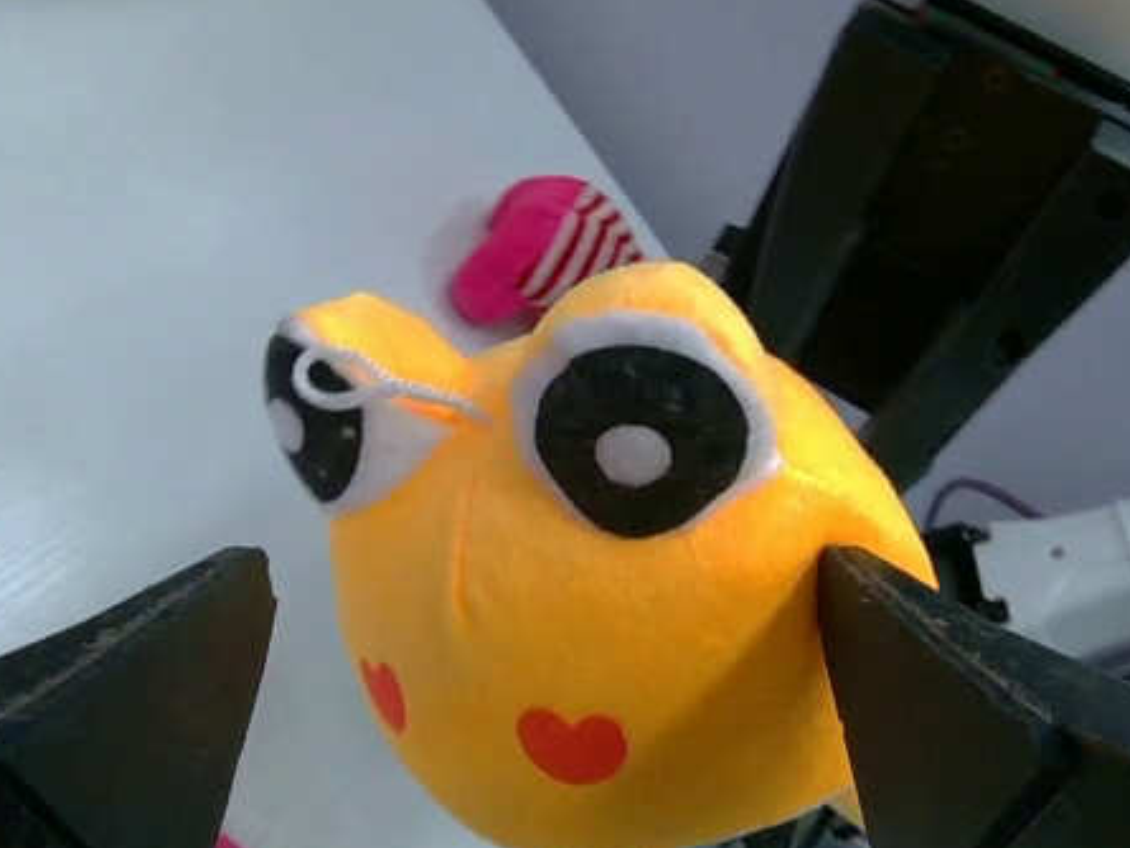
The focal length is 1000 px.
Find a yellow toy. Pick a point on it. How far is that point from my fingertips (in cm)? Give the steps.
Where the fingertips would meet: at (541, 562), depth: about 14.9 cm
Yellow toy: at (587, 514), depth: about 13.3 cm
Ahead = object depth - fingertip depth = 13.3 - 14.9 = -1.6 cm
Right of the fingertips: about 0.7 cm
Down from the fingertips: about -0.8 cm
Distance = sqrt(ahead^2 + right^2 + down^2) = sqrt((-1.6)^2 + 0.7^2 + (-0.8)^2) = 1.9 cm
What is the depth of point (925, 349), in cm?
21.7
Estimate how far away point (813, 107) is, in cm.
20.1
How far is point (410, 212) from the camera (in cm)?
53.9
